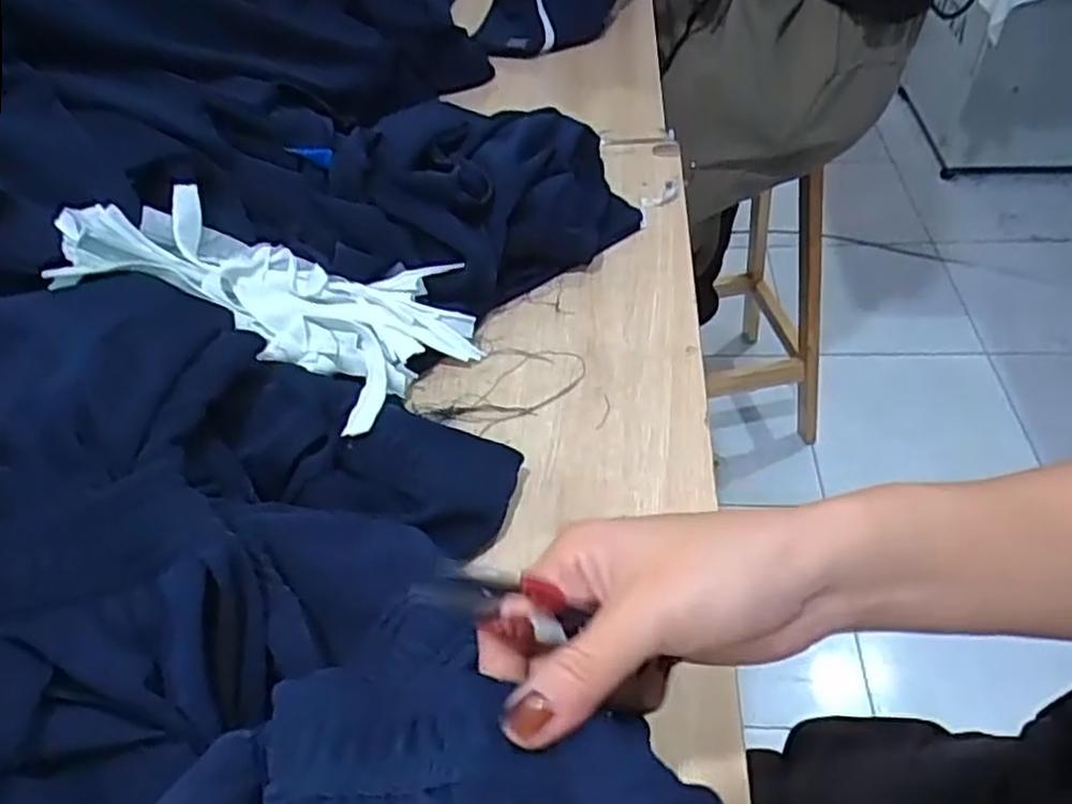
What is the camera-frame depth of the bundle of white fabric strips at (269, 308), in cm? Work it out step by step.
Edges: (55, 225), (483, 352)
Actual size parallel to the image plane ≈ 30.5 cm
Apparent size = √((483 - 55)² + (352 - 225)²) = 446 px
Focal length ≈ 770 px
Depth = focal length · actual size / apparent size = 770 · 30.5 / 446 = 52.7 cm
